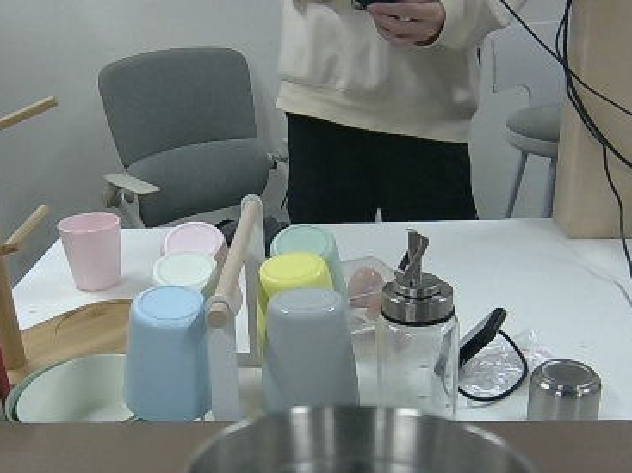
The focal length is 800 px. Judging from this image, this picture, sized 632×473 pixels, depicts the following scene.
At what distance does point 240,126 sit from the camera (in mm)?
2222

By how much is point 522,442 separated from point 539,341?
360mm

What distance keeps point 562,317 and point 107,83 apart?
138.2cm

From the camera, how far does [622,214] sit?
107.8 cm

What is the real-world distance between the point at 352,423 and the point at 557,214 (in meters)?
0.96

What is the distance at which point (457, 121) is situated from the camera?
148.0cm

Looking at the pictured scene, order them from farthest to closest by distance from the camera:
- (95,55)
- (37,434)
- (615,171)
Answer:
(95,55) → (615,171) → (37,434)

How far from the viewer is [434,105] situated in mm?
1453

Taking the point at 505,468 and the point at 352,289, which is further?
the point at 352,289

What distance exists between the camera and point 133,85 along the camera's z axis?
1.98m

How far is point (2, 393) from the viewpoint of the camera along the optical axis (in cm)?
66.5

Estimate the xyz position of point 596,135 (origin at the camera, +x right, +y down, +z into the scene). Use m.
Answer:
(0.352, -0.126, 1.038)

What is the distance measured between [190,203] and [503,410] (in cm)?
151.3

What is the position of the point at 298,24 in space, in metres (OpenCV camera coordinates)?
(-0.032, -0.381, 1.486)

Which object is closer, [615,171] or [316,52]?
[615,171]

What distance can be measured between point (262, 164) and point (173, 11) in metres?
0.49

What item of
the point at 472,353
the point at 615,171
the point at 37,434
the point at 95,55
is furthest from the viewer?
the point at 95,55

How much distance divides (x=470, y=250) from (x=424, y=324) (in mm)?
541

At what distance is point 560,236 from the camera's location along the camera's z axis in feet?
3.63

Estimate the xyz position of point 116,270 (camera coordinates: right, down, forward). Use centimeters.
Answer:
(-24.7, 4.2, 98.2)

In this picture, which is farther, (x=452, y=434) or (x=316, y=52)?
(x=316, y=52)

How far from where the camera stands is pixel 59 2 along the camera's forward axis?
2231 millimetres

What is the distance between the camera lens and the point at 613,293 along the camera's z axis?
0.94 meters
